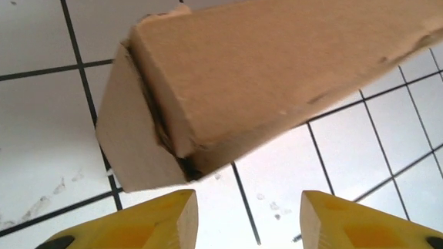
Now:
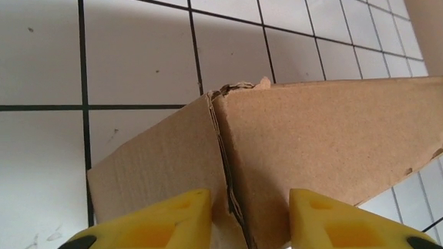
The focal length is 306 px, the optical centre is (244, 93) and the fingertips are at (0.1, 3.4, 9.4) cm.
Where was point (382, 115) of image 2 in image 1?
[341, 14]
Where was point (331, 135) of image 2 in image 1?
[275, 40]
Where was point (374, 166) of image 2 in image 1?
[335, 60]
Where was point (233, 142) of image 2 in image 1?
[152, 60]
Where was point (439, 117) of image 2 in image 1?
[421, 6]
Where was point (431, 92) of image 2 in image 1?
out of view
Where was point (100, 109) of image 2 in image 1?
[96, 66]
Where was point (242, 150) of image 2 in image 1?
[165, 66]
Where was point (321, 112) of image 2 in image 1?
[259, 22]
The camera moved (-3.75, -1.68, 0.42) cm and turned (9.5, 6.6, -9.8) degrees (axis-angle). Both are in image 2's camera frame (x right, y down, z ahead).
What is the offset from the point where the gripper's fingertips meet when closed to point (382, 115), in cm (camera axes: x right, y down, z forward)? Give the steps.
Same point in image 1: (341, 14)
Lens distortion: small
Corrected for the turn = (341, 14) rotated by (-9.5, -6.6, 9.8) degrees = (309, 81)
Disparity in x = 309 - 382 = -73 px
Pixels from centre = 309 - 244 = 65 px
Depth = (focal length * move right - pixels from centre * move ahead) / disparity = (306 * (-3.75) - 65 * 0.42) / (-73) = (-1147.5 - 27.3) / (-73) = -1174.8 / (-73) = 16.1 cm
Right of the camera = (x - centre x) * depth / focal length = (382 - 244) * 16.1 / 306 = 7.3 cm
Down from the camera = (y - centre y) * depth / focal length = (115 - 93) * 16.1 / 306 = 1.2 cm
From the fingertips = (right, down, depth) - fingertips = (7.3, 1.2, 16.1) - (0.1, 3.4, 9.4) = (7.2, -2.2, 6.7) cm
Between the fingers? no
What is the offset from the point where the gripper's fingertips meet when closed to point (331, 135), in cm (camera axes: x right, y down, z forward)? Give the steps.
Same point in image 1: (275, 40)
Lens distortion: small
Corrected for the turn = (275, 40) rotated by (-9.5, -6.6, 9.8) degrees = (244, 94)
Disparity in x = 244 - 331 = -87 px
Pixels from centre = 244 - 244 = 0 px
Depth = (focal length * move right - pixels from centre * move ahead) / disparity = (306 * (-3.75) - 0 * 0.42) / (-87) = (-1147.5 - 0) / (-87) = -1147.5 / (-87) = 13.2 cm
Right of the camera = (x - centre x) * depth / focal length = (331 - 244) * 13.2 / 306 = 3.8 cm
Down from the camera = (y - centre y) * depth / focal length = (135 - 93) * 13.2 / 306 = 1.8 cm
From the fingertips = (right, down, depth) - fingertips = (3.8, 1.8, 13.2) - (0.1, 3.4, 9.4) = (3.7, -1.6, 3.8) cm
Between the fingers? no
